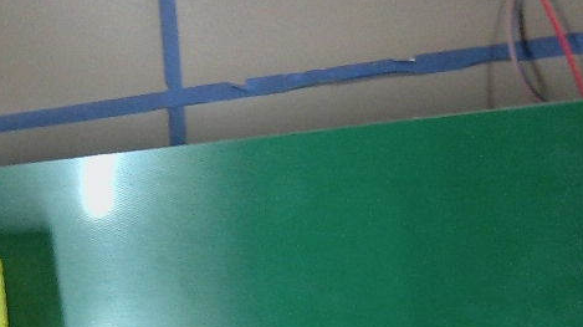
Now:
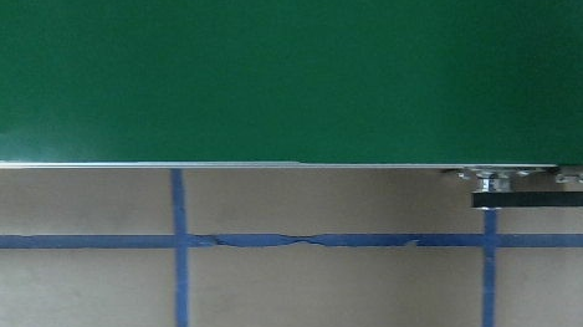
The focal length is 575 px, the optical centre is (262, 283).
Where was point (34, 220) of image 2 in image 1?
out of view
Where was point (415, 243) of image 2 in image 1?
out of view
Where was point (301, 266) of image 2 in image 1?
out of view
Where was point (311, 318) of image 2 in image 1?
out of view
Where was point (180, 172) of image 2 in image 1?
out of view
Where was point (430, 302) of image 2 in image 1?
out of view
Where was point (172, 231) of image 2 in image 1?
out of view
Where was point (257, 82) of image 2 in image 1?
out of view
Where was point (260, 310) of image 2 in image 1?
out of view
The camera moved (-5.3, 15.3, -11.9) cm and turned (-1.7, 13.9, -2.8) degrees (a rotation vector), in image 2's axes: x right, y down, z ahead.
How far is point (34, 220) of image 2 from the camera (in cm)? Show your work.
In image 1: out of view, so can't triangulate
Estimated depth ≈ 44.0 cm
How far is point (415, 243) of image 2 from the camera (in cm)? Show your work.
In image 1: out of view, so can't triangulate
Estimated depth ≈ 44.4 cm
